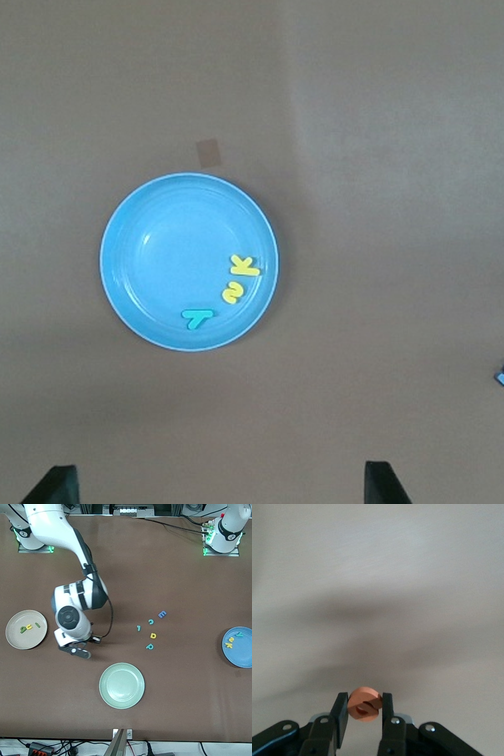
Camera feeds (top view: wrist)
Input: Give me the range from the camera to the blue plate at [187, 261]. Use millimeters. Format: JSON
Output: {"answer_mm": 555}
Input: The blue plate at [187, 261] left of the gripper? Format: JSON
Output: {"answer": true}
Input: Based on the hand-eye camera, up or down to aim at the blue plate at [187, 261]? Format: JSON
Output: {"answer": "up"}
